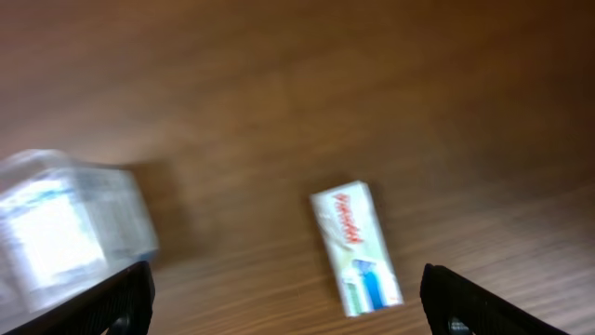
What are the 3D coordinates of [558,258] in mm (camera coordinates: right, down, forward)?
(262, 91, 298)

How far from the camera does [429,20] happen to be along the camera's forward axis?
12.41 inches

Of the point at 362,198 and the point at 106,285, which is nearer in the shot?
the point at 106,285

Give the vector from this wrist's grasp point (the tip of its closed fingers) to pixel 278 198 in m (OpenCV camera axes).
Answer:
(-0.017, -0.001, 0.226)

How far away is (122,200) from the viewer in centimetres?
30.8

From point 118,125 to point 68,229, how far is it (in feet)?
0.424

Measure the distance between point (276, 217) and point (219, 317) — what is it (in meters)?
0.124

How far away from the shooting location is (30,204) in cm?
25.9

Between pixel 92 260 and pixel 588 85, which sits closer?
pixel 92 260

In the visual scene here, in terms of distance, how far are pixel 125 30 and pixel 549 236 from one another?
1.655 ft

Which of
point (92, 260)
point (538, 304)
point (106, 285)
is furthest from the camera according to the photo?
point (538, 304)

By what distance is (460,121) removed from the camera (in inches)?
12.17

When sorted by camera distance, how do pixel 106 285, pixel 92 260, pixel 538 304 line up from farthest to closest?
pixel 538 304 > pixel 92 260 > pixel 106 285

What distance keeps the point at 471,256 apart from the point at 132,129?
38.6 cm

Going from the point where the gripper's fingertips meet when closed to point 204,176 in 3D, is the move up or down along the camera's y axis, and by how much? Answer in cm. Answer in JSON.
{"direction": "up", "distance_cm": 2.4}

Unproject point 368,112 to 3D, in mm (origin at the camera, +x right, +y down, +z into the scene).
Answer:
(77, -57, 316)

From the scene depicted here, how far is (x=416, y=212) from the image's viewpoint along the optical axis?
309 millimetres

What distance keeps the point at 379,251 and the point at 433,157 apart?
0.366ft

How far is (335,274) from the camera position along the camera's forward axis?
31.4 cm

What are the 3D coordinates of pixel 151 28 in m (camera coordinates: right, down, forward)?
(-0.163, -0.156, 0.339)

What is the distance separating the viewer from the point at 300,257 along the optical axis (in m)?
0.317

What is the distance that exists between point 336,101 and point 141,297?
0.888 feet

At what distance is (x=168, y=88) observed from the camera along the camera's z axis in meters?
0.335

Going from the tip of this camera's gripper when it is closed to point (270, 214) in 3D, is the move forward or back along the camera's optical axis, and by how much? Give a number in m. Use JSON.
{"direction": "forward", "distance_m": 0.226}

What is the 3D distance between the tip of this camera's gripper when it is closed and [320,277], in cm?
23.6

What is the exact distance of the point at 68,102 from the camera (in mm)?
343

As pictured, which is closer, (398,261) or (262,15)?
(398,261)
